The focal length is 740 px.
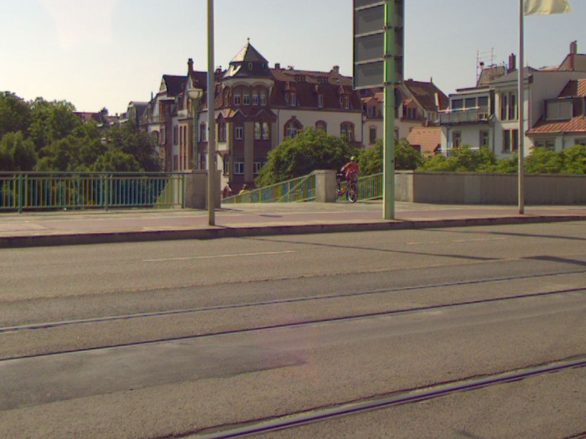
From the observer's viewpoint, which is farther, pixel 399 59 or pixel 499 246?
pixel 399 59

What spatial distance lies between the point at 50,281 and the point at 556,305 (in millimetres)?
5622

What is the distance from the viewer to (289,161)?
6602 centimetres

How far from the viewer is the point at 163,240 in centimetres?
1419

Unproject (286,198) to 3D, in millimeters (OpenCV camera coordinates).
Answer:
(-273, -681, 24845)

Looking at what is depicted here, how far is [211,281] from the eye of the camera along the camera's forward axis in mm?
8587

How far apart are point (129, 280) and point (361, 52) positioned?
13.5 metres

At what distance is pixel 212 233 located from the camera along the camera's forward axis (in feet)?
52.0

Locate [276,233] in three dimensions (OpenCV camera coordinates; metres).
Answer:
(-0.39, 0.28, 16.03)

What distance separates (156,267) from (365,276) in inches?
115

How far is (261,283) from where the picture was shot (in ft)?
28.1

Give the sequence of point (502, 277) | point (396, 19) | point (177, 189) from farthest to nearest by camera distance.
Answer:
1. point (177, 189)
2. point (396, 19)
3. point (502, 277)

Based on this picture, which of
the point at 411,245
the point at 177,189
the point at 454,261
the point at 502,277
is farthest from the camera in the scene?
the point at 177,189

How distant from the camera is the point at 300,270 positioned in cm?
949

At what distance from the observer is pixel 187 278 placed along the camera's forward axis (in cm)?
865

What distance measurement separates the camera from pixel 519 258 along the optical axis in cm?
1147

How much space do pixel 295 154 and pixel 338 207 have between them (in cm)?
4464

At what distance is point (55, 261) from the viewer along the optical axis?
431 inches

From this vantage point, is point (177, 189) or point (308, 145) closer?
point (177, 189)

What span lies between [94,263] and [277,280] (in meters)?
3.18

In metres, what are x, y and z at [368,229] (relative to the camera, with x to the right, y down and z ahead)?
(1.66, 0.20, 17.18)

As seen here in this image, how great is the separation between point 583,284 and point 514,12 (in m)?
15.9

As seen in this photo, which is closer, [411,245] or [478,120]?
[411,245]
